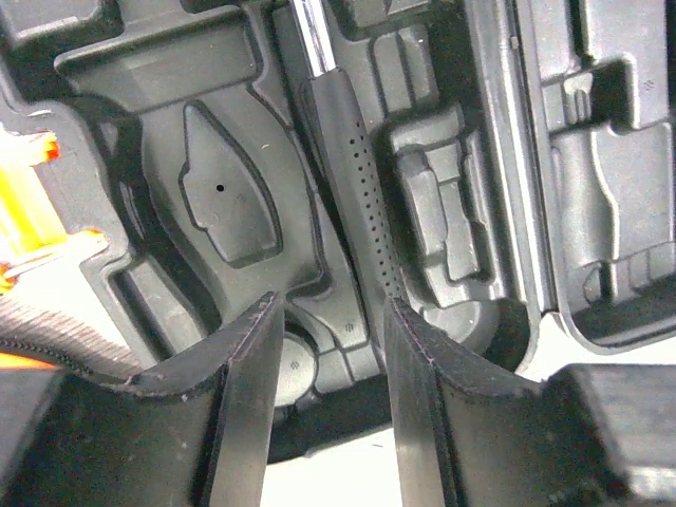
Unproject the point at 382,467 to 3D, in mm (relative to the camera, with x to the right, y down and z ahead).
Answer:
(23, 111, 215)

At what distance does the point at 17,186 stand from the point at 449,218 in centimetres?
15.7

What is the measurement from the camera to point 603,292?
19.1 centimetres

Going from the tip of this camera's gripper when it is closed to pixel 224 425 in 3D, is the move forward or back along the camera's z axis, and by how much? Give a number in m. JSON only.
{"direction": "back", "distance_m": 0.078}

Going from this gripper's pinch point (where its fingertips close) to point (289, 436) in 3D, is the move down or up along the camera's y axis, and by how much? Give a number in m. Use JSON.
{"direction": "down", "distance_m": 0.059}

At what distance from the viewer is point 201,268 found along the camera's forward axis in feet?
0.513

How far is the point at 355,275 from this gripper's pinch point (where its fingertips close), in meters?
0.018

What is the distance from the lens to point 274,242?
0.155m

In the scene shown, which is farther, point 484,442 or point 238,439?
point 238,439

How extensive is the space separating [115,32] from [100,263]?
7.4 centimetres

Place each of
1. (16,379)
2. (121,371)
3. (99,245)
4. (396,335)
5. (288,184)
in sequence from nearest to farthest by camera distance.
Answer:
(16,379) < (396,335) < (99,245) < (288,184) < (121,371)

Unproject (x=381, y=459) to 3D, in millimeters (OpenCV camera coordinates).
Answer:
(22, 106, 213)

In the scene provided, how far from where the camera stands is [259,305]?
0.130 metres

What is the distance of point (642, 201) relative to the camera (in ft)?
0.569

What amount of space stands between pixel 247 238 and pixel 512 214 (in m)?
0.096

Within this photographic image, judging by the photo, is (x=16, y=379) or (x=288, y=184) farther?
(x=288, y=184)

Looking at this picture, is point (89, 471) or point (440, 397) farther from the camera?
point (440, 397)

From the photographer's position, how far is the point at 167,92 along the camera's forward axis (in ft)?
0.468

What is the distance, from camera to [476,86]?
5.40 inches

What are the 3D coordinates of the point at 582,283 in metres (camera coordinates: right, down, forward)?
(0.111, 0.013, 0.188)

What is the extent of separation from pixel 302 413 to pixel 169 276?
84 millimetres

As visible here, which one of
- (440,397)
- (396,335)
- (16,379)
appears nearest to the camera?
(16,379)

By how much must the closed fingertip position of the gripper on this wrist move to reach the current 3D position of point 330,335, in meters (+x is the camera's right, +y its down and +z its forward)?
(-0.001, 0.017, 0.024)

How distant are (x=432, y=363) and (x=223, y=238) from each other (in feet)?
0.304

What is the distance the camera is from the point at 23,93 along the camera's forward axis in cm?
11.7

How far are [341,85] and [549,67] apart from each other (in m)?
0.075

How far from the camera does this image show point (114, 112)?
0.441 ft
